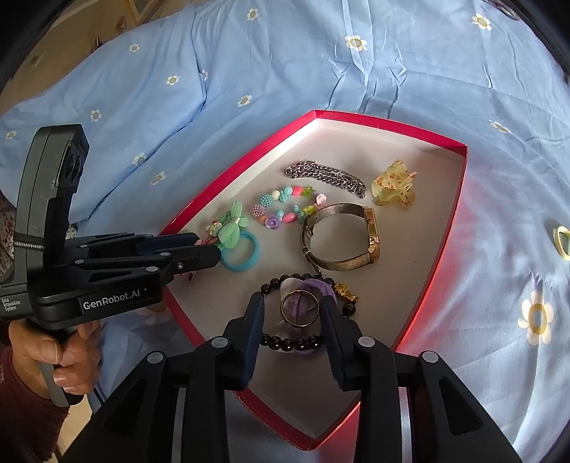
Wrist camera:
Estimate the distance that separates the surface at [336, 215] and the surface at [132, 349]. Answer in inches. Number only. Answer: 8.1
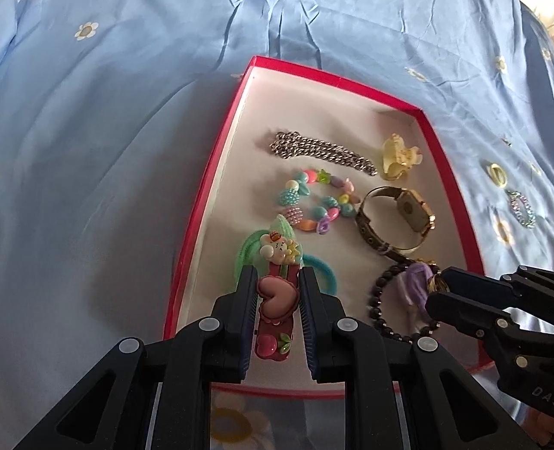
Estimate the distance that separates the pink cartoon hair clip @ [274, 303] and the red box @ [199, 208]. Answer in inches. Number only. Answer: 2.6
